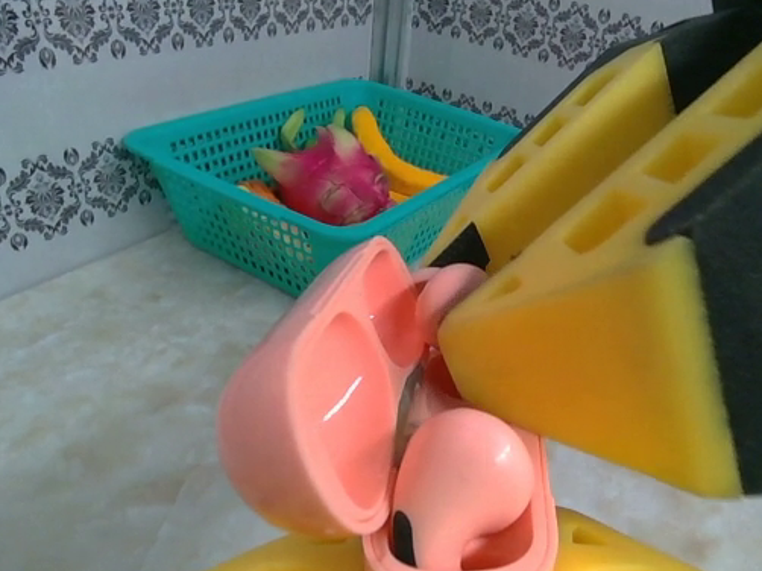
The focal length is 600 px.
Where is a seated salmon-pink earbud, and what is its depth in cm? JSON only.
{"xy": [466, 479], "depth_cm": 6.1}
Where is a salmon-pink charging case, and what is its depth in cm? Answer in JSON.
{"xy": [307, 410], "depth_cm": 5.7}
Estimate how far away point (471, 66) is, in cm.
75.1
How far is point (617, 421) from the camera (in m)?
0.07
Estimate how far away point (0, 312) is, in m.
0.47
